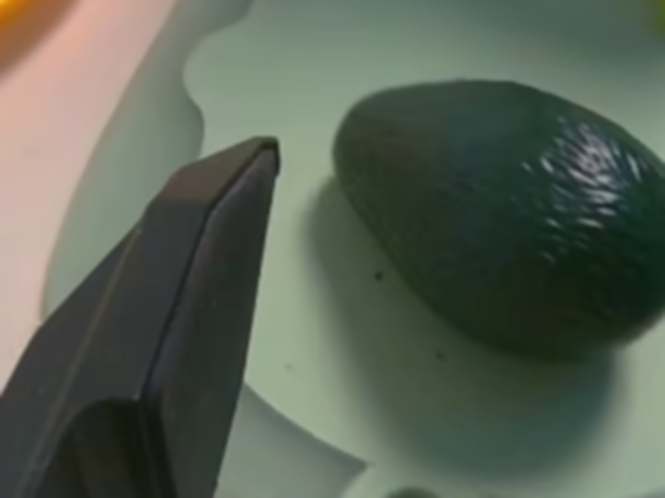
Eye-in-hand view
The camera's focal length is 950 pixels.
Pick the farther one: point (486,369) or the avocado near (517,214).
Point (486,369).
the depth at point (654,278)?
6.8 in.
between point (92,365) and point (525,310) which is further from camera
Point (525,310).
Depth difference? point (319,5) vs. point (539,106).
3.7 in.
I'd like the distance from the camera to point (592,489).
7.8 in.
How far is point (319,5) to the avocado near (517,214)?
5.0 in.
